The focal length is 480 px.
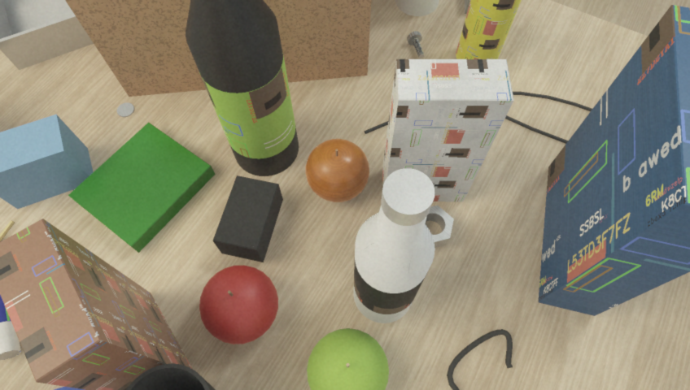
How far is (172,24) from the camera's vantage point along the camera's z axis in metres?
0.503

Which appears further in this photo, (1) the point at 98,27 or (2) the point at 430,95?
(1) the point at 98,27

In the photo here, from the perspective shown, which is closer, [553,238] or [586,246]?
[586,246]

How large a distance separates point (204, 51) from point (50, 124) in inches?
9.21

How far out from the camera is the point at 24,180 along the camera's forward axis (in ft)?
1.626

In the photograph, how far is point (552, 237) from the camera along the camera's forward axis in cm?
47.9

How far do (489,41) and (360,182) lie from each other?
9.25 inches

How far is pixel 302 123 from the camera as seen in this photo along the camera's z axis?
57.6 cm

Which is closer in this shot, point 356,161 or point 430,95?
point 430,95

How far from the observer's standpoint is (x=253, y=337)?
1.404ft

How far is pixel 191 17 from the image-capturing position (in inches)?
14.44

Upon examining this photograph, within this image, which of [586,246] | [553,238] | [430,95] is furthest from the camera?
[553,238]

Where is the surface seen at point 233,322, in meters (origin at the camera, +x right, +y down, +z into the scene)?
(-0.096, 0.111, 0.412)

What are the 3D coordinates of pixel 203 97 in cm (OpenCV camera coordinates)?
(-17.7, -12.1, 59.4)

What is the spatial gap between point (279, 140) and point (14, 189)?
0.931ft

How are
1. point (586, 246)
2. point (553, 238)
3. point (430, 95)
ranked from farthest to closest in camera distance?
1. point (553, 238)
2. point (586, 246)
3. point (430, 95)

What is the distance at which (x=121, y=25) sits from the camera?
0.496 metres

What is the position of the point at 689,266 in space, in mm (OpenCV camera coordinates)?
(240, 50, 332)

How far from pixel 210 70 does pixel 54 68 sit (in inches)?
14.00

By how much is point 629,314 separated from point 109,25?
1.977ft

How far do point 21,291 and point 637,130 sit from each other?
427mm

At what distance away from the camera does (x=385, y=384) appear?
40.5cm

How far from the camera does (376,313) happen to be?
1.435ft
